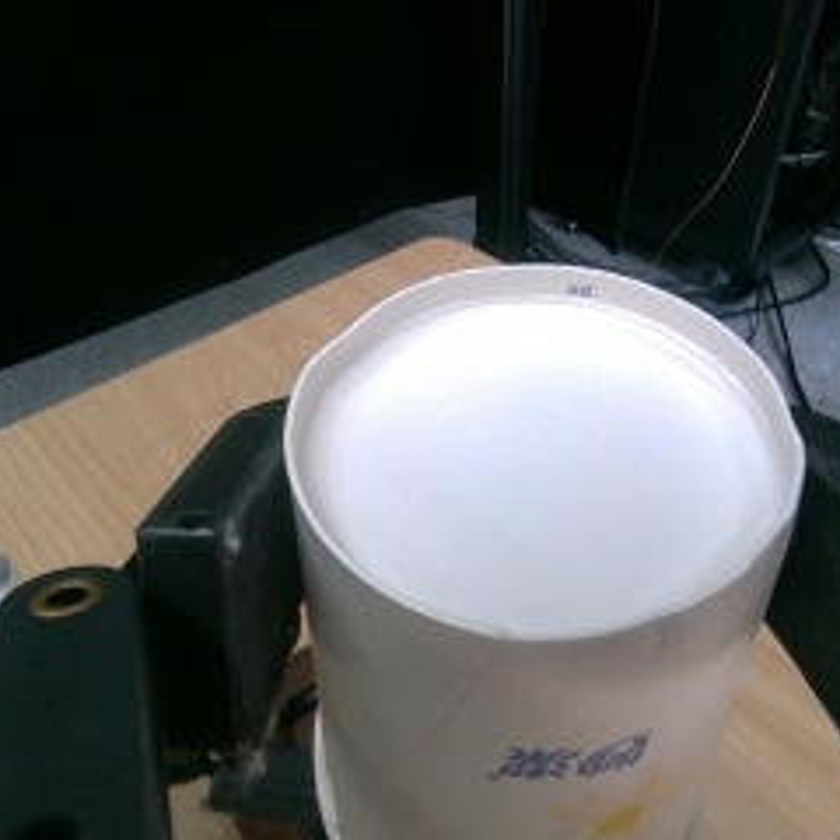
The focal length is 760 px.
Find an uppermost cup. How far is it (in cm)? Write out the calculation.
Position in the image: (540, 460)
Edge pixels: (302, 551), (785, 551)
Apparent size = 785 − 302 = 483 px
True size ≈ 4.8 cm
Distance from the camera = focal length × true size ÷ apparent size = 760 × 4.8 ÷ 483 = 7.6 cm
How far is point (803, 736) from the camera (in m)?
0.325
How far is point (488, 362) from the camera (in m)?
0.092
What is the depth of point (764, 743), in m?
0.323
